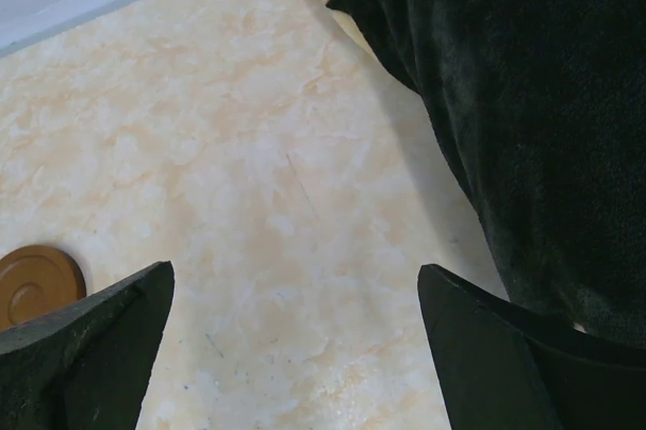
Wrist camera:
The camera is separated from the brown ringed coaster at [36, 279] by 15 in.
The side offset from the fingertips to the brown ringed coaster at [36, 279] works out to 9 in left.
